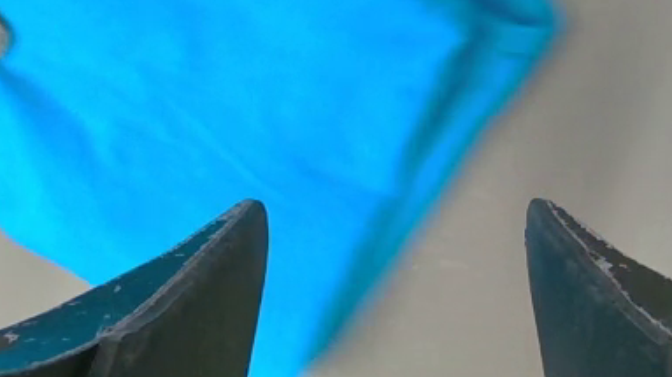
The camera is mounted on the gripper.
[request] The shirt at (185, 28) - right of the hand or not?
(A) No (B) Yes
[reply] A
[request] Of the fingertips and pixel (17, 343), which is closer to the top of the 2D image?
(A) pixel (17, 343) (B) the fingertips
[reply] B
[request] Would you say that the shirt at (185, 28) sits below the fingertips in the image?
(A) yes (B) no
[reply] B
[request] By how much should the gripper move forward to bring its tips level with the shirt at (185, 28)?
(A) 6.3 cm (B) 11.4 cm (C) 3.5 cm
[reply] B
